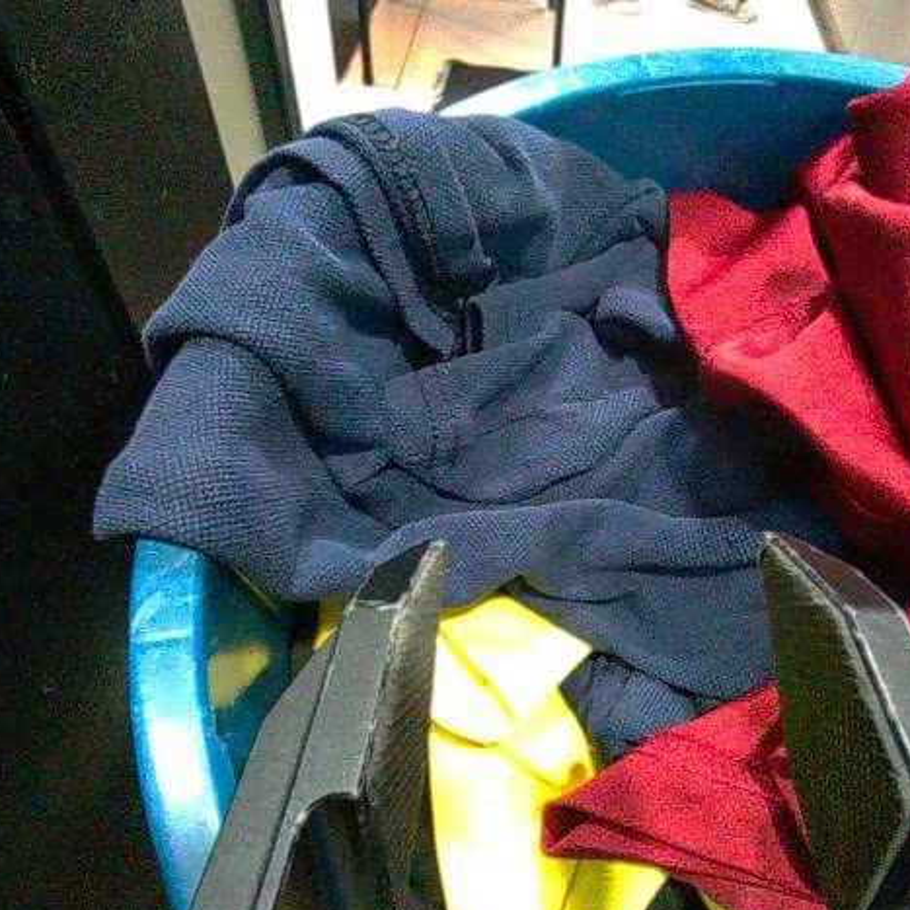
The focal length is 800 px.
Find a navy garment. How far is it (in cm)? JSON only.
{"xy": [417, 345], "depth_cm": 21.4}
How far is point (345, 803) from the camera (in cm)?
6.7
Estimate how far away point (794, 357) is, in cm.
18.5
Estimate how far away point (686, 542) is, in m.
0.204
